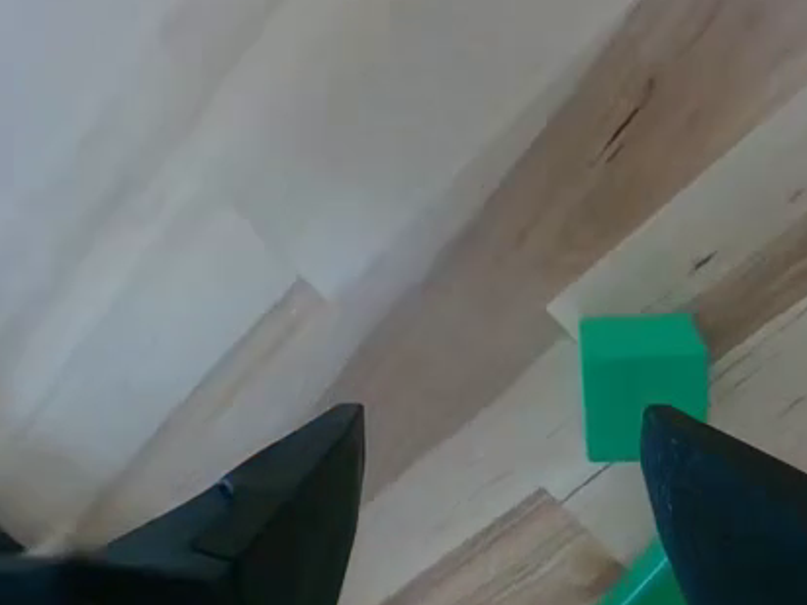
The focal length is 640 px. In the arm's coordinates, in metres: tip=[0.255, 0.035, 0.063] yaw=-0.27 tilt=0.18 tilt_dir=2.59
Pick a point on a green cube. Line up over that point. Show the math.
Green cube: at (641, 351)
Where the gripper would land: (540, 310)
Error right in the image: about 0.027 m
Error up in the image: about -0.004 m
Image right, in the arm's axes = (cos(yaw), sin(yaw)) = (cos(-0.27), sin(-0.27)) = (0.964, -0.267)
Image up, in the arm's axes = (-sin(yaw), cos(yaw)) = (0.267, 0.964)
Move = error right * image right + error up * image up = 0.027 * (0.964, -0.267) + (-0.004) * (0.267, 0.964) = (0.025, -0.011) m
Target = tip + move = (0.255, 0.035) + (0.025, -0.011) = (0.280, 0.024) m
Length of the move = sqrt(0.025^2 + (-0.011)^2) = 0.027 m
Lined up before the move (within 0.02 m)? 0.027 >= 0.02, so no
